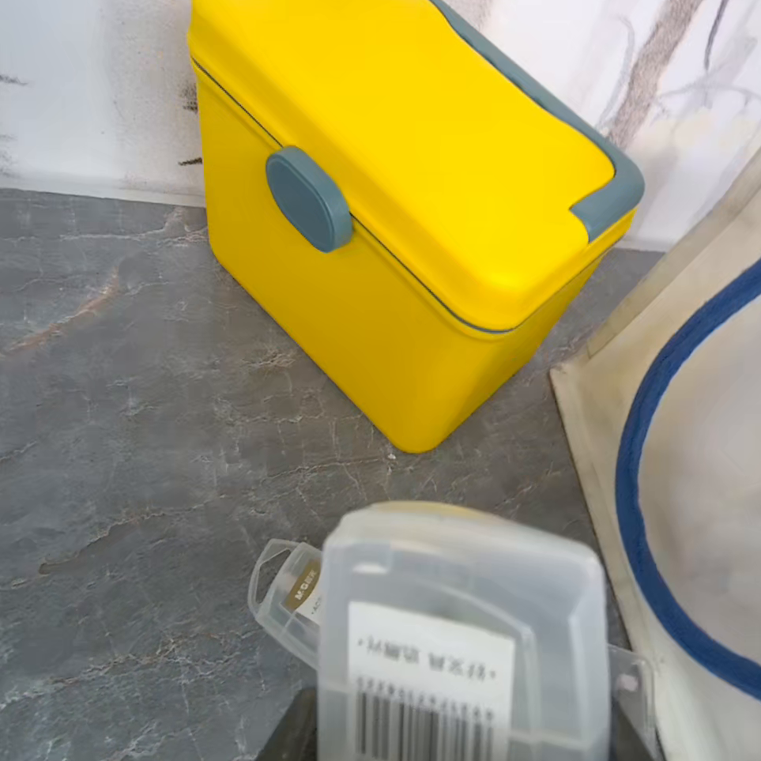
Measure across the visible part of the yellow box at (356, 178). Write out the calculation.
Physical span ≈ 18.9 cm
Edge pixels: (255, 298), (479, 34)
Apparent span = √((479 − 255)² + (298 − 34)²) = 346 px
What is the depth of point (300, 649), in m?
0.247
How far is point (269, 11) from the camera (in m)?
0.240
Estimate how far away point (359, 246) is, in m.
0.239
